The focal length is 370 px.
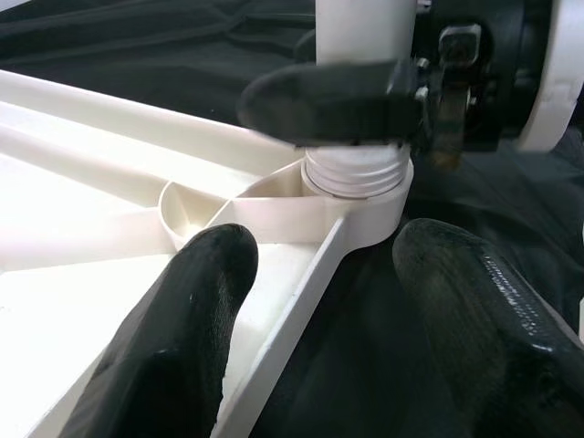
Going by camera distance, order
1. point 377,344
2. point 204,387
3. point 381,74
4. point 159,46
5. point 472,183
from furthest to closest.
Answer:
point 159,46
point 472,183
point 377,344
point 381,74
point 204,387

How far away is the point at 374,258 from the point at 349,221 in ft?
0.081

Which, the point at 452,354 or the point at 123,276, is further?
the point at 123,276

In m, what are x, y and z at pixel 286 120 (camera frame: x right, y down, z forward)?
(-0.002, -0.029, 0.111)

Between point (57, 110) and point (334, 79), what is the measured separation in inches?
9.47

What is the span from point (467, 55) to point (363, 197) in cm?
7.0

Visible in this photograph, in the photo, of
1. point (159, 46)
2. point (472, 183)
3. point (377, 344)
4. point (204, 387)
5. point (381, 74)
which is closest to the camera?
point (204, 387)

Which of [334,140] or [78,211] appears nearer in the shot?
[334,140]

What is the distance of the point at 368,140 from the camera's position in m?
0.111

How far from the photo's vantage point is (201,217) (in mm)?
193

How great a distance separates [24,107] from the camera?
0.278 m

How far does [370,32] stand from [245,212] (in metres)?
0.095

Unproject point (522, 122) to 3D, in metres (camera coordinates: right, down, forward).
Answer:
(0.071, -0.029, 0.115)

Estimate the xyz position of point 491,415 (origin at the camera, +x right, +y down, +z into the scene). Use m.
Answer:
(0.033, 0.033, 0.061)

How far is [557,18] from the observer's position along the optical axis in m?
0.099

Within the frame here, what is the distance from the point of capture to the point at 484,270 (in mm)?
68

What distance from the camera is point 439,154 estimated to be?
11.3 centimetres

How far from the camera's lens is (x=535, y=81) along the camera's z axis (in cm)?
10.8

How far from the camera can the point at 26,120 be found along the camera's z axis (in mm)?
266

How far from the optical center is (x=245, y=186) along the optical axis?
196 millimetres

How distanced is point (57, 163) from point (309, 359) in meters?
0.207

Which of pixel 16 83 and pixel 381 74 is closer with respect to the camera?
pixel 381 74
